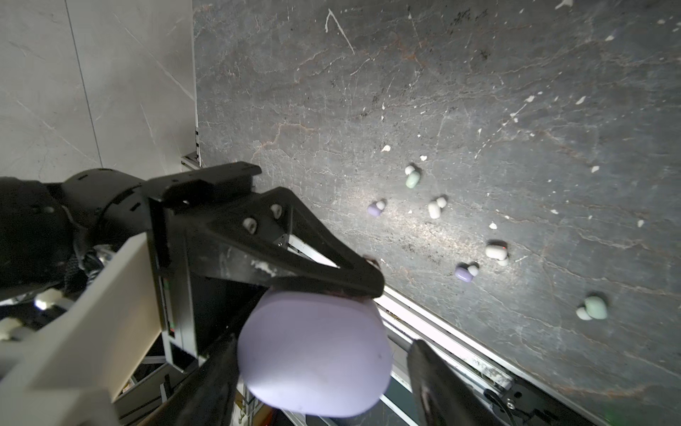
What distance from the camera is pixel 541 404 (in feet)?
0.986

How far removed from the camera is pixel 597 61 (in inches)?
8.27

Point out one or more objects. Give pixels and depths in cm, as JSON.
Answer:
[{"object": "closed lilac charging case", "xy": [313, 350], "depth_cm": 8.5}]

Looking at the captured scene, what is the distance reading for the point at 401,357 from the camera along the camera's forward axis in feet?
1.280

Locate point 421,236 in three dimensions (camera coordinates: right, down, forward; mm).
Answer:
(136, 31, 342)

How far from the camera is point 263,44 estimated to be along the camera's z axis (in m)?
0.411

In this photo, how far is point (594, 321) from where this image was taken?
257 millimetres

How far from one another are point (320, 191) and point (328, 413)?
1.161 ft

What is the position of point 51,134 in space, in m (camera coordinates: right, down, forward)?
(-0.531, -0.144, 0.460)

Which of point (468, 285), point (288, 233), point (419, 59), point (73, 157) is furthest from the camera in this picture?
point (73, 157)

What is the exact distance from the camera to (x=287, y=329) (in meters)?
0.086

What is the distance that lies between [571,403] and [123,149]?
0.896 metres

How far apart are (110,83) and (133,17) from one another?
5.28 inches

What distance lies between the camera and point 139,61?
1.713 feet

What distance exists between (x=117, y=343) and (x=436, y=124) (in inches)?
13.05

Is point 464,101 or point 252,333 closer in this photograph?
point 252,333

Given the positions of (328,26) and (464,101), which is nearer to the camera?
(464,101)

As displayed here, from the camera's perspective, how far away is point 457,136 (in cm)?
28.4
